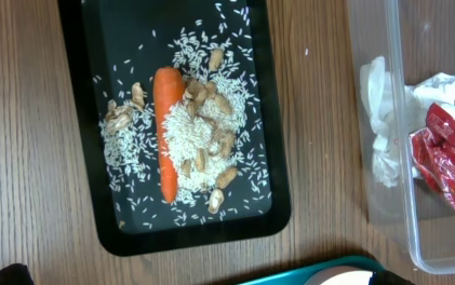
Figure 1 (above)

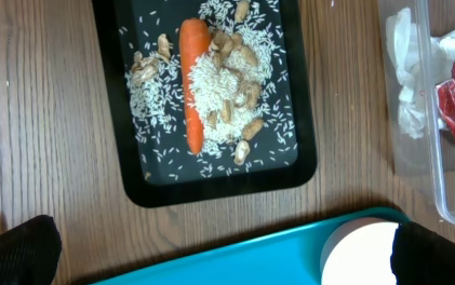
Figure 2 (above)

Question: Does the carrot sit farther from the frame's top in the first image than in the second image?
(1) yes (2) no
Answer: (1)

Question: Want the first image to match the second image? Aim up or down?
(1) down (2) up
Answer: (1)

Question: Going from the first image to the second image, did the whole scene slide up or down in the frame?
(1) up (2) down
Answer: (1)

